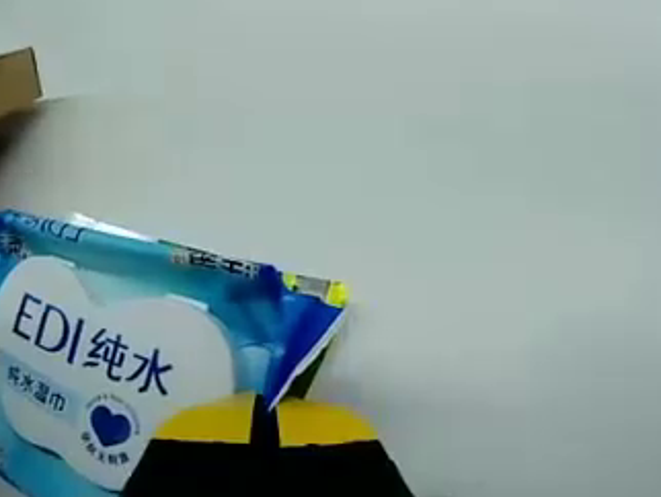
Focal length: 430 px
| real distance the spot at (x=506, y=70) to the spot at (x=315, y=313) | 19.5 centimeters |
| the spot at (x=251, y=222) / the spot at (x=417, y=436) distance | 12.0 centimeters |
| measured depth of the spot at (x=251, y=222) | 20.0 centimeters |
